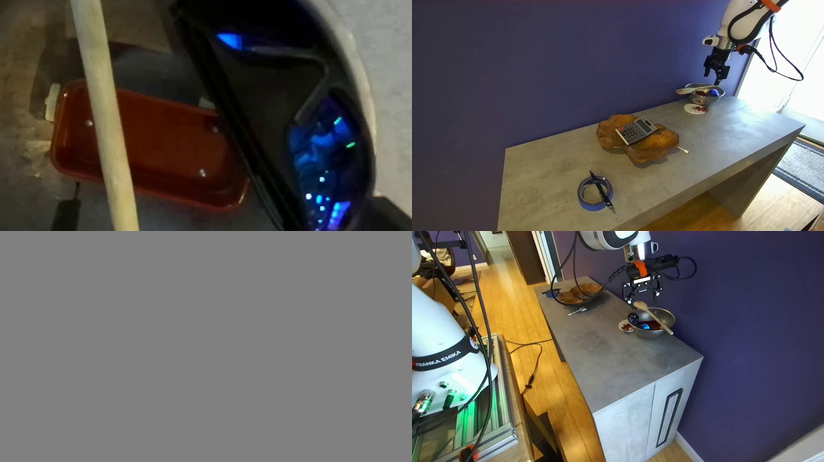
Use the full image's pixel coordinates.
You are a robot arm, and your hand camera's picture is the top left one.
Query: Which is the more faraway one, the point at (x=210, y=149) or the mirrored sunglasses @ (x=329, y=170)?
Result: point at (x=210, y=149)
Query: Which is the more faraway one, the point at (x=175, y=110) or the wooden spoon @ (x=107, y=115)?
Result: point at (x=175, y=110)
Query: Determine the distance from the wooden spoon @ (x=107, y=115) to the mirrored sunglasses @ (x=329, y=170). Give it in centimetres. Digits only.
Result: 9.1
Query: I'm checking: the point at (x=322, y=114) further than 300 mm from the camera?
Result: Nope.
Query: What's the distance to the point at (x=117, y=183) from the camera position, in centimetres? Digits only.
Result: 20.2
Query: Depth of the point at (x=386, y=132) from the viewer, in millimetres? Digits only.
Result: 293
